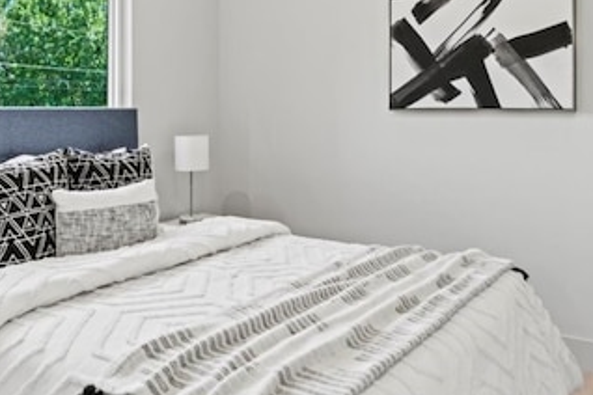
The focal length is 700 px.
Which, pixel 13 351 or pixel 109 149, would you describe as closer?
pixel 13 351

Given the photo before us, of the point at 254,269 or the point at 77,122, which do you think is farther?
the point at 77,122

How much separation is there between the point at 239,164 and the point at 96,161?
1.63m

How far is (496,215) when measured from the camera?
3689 millimetres

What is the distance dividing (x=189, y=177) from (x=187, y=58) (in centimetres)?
74

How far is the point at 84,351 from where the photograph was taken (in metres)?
1.71

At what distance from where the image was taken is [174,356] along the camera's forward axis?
1622mm

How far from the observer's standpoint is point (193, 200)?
4266 mm

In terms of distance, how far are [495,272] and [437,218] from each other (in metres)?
1.34

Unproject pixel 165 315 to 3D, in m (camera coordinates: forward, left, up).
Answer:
(1.94, 0.37, -0.33)

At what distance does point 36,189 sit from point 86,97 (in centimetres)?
125

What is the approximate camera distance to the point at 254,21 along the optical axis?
4.33m

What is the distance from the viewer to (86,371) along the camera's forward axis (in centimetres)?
163

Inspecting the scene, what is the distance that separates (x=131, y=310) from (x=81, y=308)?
0.48ft

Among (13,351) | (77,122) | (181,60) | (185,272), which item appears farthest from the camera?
(181,60)

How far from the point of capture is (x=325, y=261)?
265 centimetres

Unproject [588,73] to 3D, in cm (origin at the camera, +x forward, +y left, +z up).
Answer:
(339, -138, 60)

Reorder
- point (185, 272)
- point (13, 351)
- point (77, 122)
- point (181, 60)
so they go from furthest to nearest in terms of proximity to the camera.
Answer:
point (181, 60) → point (77, 122) → point (185, 272) → point (13, 351)

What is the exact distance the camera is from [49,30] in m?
3.50

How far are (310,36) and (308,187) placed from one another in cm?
91

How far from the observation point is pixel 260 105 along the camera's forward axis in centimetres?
436

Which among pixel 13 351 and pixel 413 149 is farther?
pixel 413 149

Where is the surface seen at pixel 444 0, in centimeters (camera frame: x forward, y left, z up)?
(365, -77, 104)
